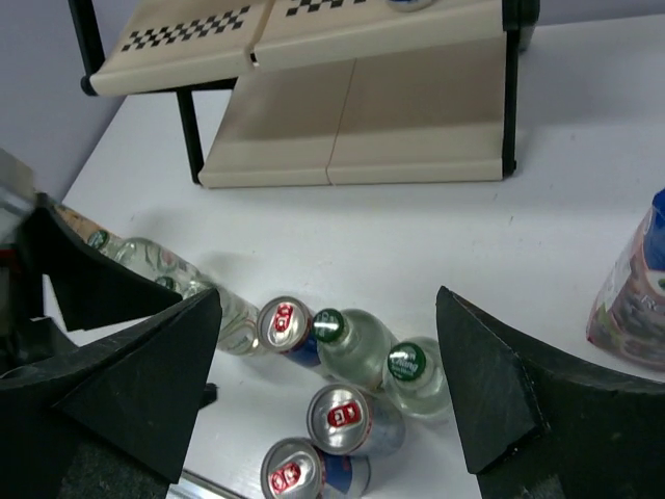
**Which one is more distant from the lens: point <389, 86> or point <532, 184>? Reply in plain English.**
point <389, 86>

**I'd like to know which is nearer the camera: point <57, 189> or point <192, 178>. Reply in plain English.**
Going with point <192, 178>.

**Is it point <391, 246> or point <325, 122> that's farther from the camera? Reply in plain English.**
Point <325, 122> is the farther one.

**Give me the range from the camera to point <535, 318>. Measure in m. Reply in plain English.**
Approximately 0.418 m.

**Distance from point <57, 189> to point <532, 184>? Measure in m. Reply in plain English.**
Looks like 0.866 m.

